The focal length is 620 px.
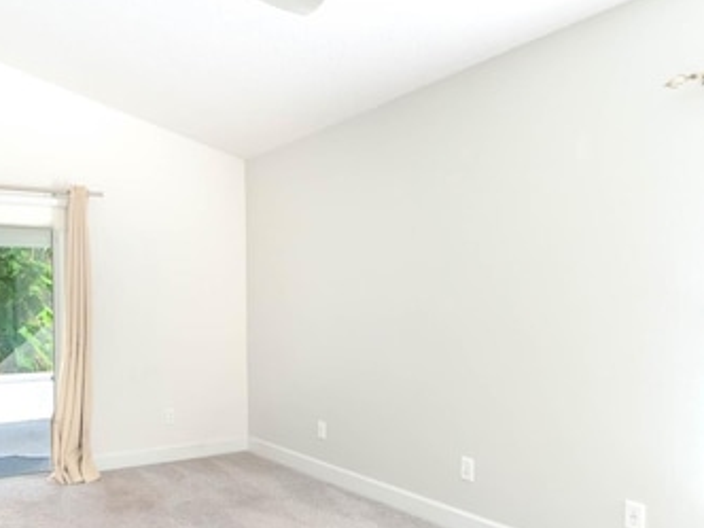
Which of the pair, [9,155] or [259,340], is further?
[259,340]

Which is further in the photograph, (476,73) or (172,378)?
(172,378)

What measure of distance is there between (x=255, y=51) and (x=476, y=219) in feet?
4.99

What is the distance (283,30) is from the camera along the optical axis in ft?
10.8

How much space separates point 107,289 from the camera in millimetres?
4496

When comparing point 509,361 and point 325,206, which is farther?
point 325,206

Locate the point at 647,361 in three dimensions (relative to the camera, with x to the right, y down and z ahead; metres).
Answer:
(1.19, 0.42, 2.88)

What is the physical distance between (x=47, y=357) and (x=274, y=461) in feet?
6.42

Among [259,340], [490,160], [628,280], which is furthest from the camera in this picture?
[259,340]

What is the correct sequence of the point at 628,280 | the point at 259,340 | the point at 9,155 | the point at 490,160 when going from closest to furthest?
the point at 628,280
the point at 490,160
the point at 9,155
the point at 259,340

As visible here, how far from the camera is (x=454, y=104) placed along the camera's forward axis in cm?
367

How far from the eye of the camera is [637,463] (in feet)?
9.47

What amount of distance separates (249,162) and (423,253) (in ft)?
6.98

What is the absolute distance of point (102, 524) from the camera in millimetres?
3328

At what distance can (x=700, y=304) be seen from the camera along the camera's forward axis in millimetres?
2738

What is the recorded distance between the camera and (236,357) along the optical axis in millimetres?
5218

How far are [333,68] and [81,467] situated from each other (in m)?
3.20

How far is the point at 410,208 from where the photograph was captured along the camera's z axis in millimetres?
3913

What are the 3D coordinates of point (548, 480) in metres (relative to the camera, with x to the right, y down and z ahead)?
(0.90, 1.05, 3.18)

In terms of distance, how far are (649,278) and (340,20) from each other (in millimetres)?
1800

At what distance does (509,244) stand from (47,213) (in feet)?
10.3

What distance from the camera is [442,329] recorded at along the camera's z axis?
3696 mm

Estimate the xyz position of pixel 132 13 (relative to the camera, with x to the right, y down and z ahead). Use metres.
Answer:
(-1.19, -1.34, 3.27)
